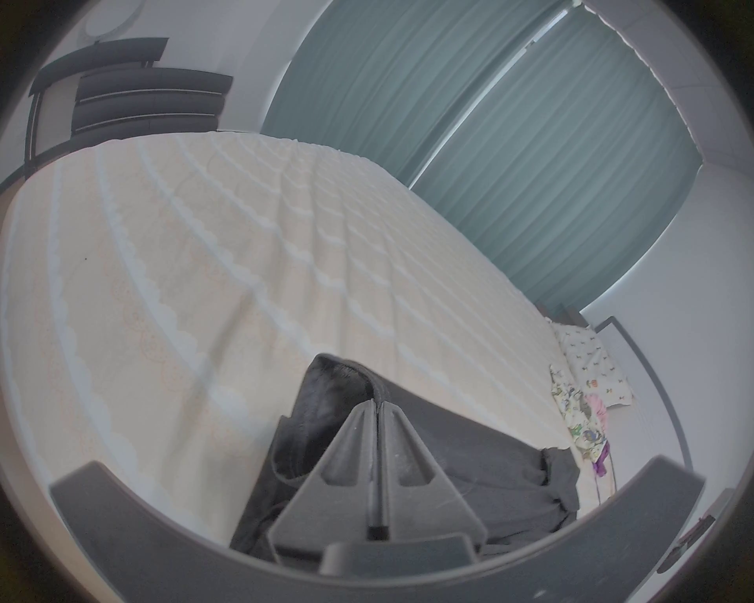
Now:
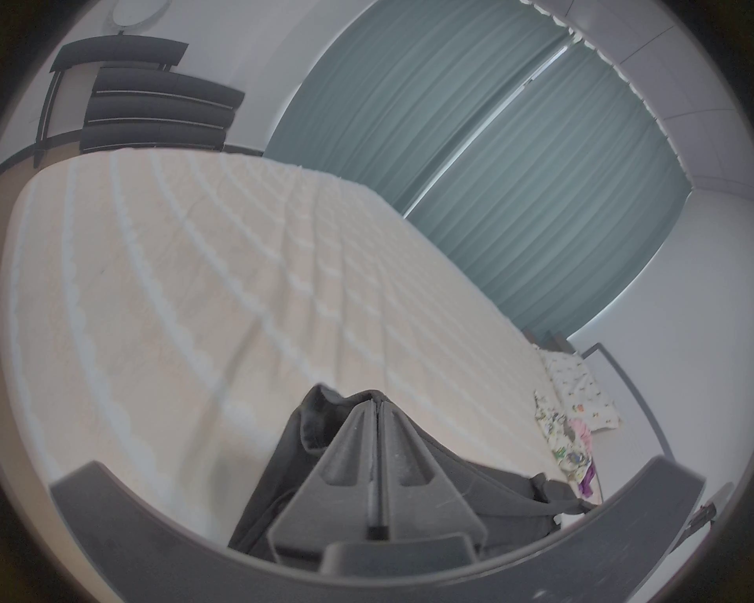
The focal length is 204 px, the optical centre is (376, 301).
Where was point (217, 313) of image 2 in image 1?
[203, 289]
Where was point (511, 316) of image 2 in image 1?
[523, 289]
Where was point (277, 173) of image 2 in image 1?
[271, 147]
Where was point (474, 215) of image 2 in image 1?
[482, 185]
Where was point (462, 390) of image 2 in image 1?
[479, 364]
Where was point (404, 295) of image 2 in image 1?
[413, 264]
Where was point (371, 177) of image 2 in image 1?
[372, 149]
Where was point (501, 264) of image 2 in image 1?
[511, 235]
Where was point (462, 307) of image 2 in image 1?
[474, 279]
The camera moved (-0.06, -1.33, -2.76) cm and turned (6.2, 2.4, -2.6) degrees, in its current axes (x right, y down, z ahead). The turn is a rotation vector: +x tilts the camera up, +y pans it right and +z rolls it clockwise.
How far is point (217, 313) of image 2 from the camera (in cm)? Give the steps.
Match in image 1: (203, 289)
Lens distortion: too large to triangulate
Depth by eye ~ 16.0 cm
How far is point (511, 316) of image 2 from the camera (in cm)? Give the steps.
Match in image 1: (523, 289)
Lens distortion: too large to triangulate
Depth by eye ~ 157.1 cm
